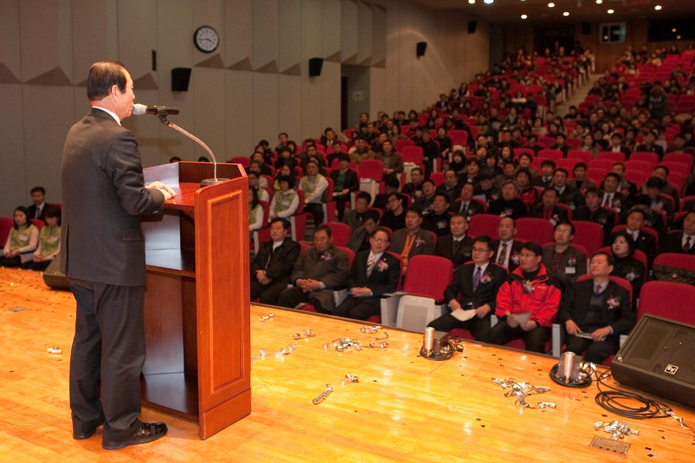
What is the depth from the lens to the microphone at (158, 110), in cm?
219.1
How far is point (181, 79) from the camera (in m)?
8.453
